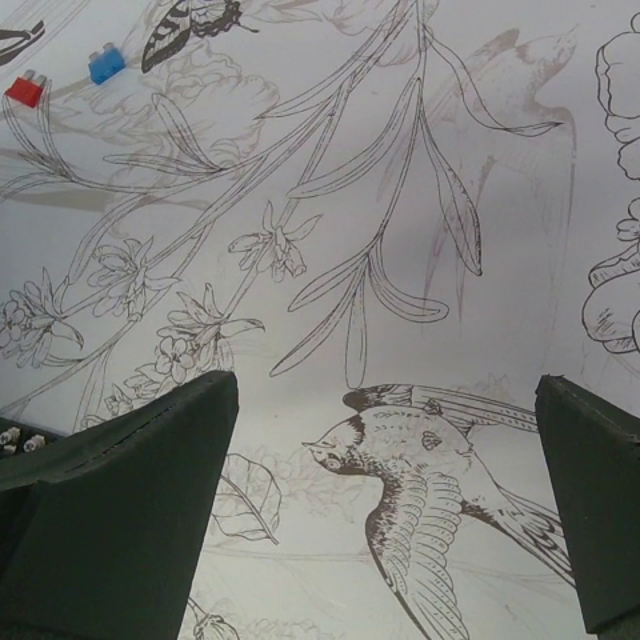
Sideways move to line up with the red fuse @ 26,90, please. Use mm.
The side offset from the fingertips to the red fuse @ 26,90 works out to 200 mm to the left.
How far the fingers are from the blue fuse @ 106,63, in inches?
The Euclidean distance from the gripper fingertips to the blue fuse @ 106,63 is 9.8 in.
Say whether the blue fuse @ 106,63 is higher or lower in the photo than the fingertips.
The blue fuse @ 106,63 is higher in the photo.
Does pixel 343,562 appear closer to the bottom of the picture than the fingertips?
Yes.
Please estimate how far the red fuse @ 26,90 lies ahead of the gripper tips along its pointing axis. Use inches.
In the pointing direction, the distance still to close between the jaws and the red fuse @ 26,90 is 8.0 in.
